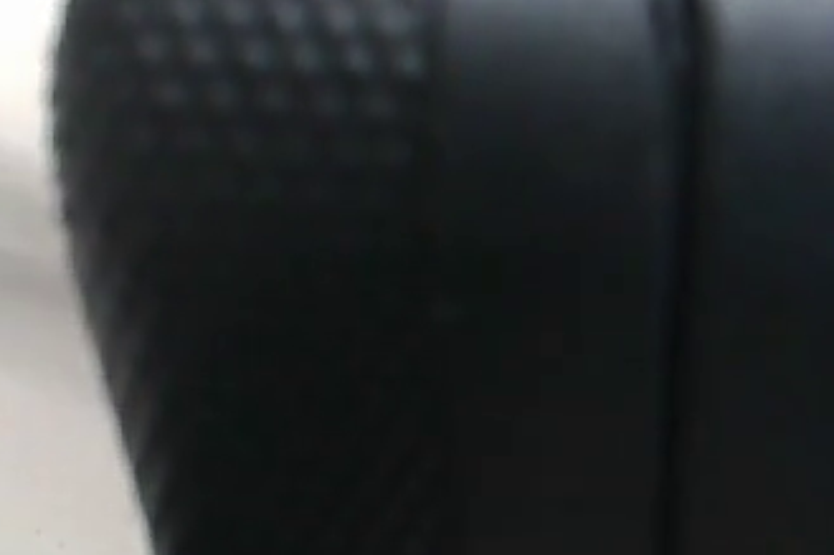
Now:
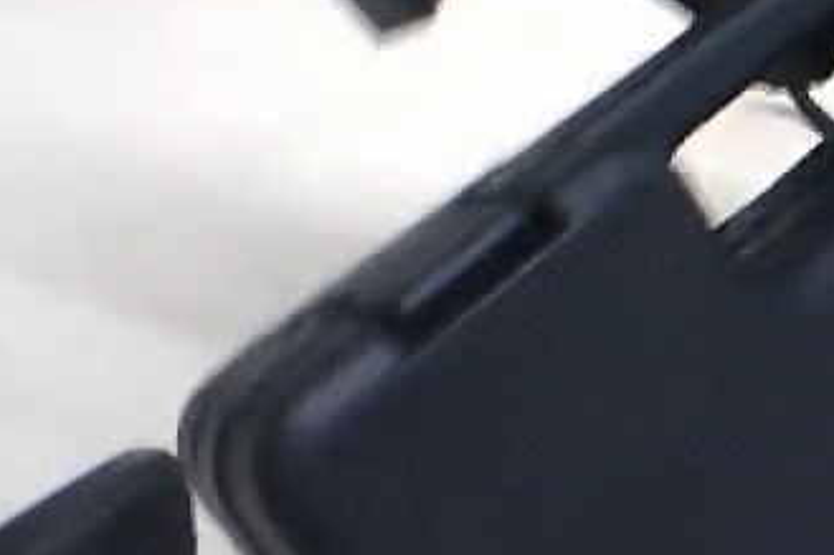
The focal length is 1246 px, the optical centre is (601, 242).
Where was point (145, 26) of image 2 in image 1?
out of view
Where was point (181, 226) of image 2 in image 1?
out of view
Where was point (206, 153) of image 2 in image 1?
out of view
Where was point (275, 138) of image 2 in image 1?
out of view
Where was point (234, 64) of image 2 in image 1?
out of view
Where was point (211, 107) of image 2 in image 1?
out of view
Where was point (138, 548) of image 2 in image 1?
on the gripper
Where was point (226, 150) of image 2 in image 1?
out of view
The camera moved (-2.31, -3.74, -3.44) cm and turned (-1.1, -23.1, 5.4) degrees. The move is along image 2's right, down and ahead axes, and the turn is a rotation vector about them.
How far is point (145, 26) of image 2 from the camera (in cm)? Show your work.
Same point in image 1: out of view, so can't triangulate
Depth ≈ 59.1 cm
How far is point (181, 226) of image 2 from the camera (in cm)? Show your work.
Same point in image 1: out of view, so can't triangulate
Depth ≈ 49.3 cm
